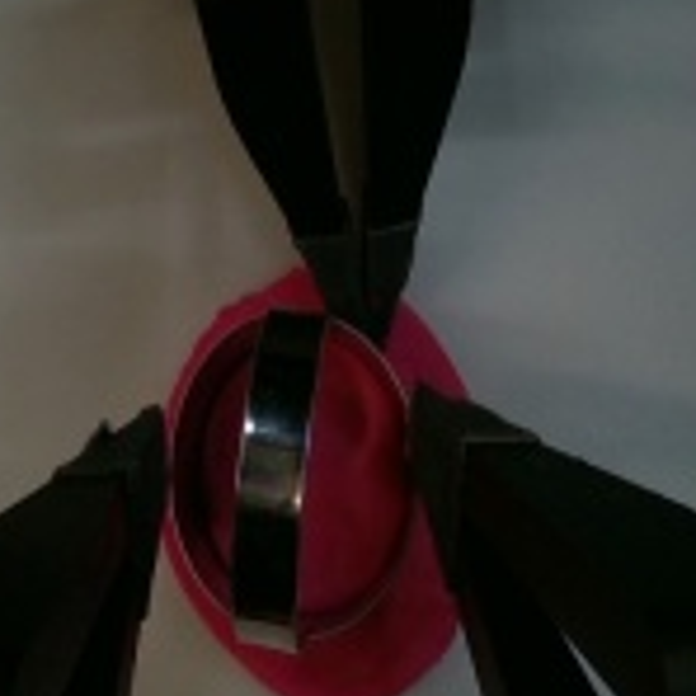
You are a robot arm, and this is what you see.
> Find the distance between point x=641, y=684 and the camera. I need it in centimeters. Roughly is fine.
8 centimeters.
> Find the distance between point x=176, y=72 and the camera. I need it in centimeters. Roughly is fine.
21 centimeters.
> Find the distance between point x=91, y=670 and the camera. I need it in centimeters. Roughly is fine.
11 centimeters.
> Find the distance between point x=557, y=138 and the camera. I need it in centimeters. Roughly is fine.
21 centimeters.
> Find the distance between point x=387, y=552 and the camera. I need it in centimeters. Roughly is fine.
15 centimeters.
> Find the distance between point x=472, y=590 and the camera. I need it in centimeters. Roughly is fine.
12 centimeters.
